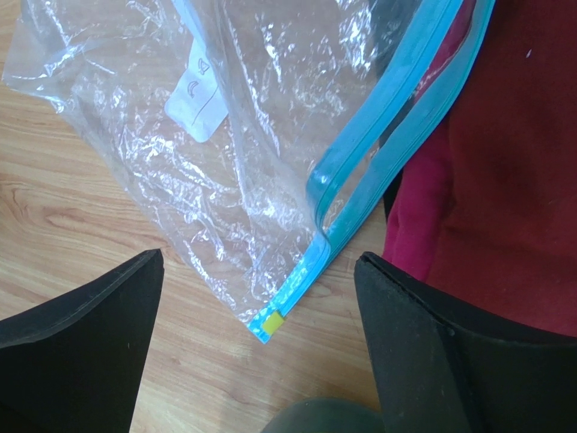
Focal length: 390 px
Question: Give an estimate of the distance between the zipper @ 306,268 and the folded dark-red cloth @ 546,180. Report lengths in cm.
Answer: Close to 11 centimeters.

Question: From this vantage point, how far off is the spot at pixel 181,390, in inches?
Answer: Close to 13 inches.

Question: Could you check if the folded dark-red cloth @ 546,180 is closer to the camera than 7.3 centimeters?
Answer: No

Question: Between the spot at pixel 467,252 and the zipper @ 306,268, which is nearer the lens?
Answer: The nearer one is the spot at pixel 467,252.

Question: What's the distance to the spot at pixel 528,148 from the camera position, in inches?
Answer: It's roughly 6 inches from the lens.

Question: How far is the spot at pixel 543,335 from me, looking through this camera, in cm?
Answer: Maybe 8 centimeters.

